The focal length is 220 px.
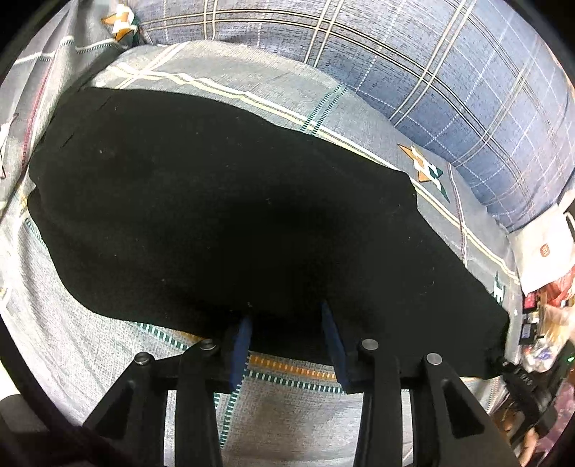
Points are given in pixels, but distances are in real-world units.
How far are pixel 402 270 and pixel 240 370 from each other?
0.456 feet

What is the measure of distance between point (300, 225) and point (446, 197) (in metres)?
0.287

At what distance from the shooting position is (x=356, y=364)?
0.226ft

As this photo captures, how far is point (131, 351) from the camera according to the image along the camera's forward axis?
0.088 meters

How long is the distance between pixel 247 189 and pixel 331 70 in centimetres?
27.2

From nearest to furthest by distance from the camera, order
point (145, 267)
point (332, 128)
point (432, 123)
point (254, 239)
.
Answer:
point (145, 267) < point (254, 239) < point (332, 128) < point (432, 123)

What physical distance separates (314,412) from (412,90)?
41.9 cm

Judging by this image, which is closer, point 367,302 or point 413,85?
point 367,302

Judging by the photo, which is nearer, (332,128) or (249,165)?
(249,165)

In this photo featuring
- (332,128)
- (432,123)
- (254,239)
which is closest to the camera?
(254,239)

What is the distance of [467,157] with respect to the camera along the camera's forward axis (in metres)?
0.307

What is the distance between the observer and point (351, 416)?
11.3 cm

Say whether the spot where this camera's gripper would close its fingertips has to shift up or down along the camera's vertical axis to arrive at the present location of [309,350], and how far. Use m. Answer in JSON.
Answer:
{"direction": "down", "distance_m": 0.025}

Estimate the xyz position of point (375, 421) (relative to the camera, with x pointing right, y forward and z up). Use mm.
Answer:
(24, 42, -48)

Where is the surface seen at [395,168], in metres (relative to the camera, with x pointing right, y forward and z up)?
(0.140, 0.246, 0.099)

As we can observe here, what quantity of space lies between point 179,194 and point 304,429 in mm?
167

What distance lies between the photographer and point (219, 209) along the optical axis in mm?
126

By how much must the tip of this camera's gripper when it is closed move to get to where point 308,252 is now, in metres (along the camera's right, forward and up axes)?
(0.014, 0.004, 0.031)

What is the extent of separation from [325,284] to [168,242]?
94 millimetres

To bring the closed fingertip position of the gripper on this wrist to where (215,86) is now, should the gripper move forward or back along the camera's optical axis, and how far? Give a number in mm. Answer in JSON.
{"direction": "forward", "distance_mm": 79}

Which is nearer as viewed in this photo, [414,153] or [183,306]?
[183,306]

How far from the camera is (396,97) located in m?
0.265

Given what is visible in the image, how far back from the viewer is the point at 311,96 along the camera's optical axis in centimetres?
24.6

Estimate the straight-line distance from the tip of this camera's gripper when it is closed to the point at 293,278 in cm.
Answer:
1.8

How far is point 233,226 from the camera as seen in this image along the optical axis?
4.92 inches

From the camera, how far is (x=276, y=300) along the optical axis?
11.8 centimetres

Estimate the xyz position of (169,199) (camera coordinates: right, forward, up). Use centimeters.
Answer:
(-7.0, 11.7, 2.8)
